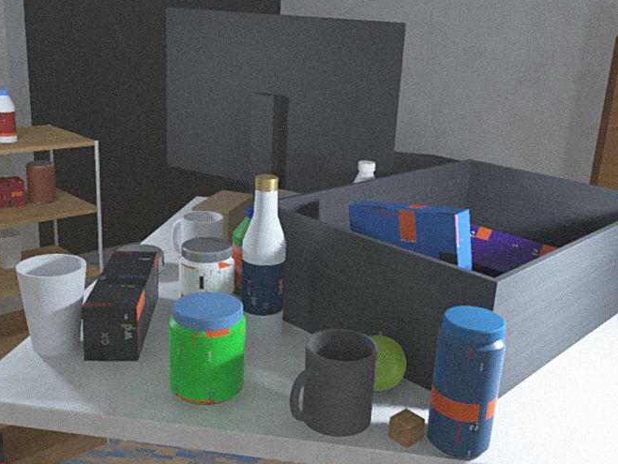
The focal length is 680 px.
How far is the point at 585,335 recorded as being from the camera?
103.5cm

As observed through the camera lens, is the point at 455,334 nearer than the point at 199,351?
Yes

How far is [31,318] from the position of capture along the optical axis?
87.9 cm

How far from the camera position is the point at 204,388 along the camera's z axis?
2.597 ft

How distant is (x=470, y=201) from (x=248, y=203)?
0.475 m

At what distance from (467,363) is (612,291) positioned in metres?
0.502

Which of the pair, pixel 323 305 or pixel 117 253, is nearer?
pixel 323 305

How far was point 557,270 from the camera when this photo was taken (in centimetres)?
88.6

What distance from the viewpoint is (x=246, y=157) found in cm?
148.9

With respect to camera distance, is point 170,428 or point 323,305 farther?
point 323,305

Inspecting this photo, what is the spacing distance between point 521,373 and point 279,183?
2.375ft

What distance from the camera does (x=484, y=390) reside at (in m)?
0.704

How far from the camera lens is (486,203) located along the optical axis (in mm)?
1425

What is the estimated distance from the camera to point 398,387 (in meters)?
0.866

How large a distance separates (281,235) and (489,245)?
43.8 centimetres

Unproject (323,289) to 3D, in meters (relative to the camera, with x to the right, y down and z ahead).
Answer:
(0.020, 0.080, 0.962)

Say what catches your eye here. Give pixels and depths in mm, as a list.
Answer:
- cube (406, 427): 738 mm
- box (416, 229): 953 mm
- jar (466, 381): 700 mm

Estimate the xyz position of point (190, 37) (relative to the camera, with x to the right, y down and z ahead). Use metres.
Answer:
(-0.258, -0.423, 1.492)
